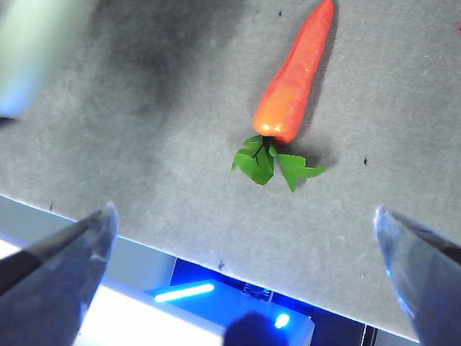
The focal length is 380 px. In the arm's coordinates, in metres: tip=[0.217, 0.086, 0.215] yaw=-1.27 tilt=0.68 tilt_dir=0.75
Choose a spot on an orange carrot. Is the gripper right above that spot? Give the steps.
Orange carrot: pixel (278, 116)
Spot straight below the gripper: (326, 226)
Offset right in the image ≈ -0.032 m
Offset up in the image ≈ 0.092 m
Image right, in the arm's axes = (cos(yaw), sin(yaw)) = (cos(-1.27), sin(-1.27)) = (0.296, -0.955)
Image up, in the arm's axes = (-sin(yaw), cos(yaw)) = (0.955, 0.296)
Move = offset right × image right + offset up × image up = -0.032 × (0.296, -0.955) + 0.092 × (0.955, 0.296) = (0.078, 0.058) m
Target = tip + move = (0.217, 0.086) + (0.078, 0.058) = (0.295, 0.144) m
Distance to move = √(0.078² + 0.058²) = 0.097 m
Lined up (within 0.02 m)? 0.097 ≥ 0.02, so no
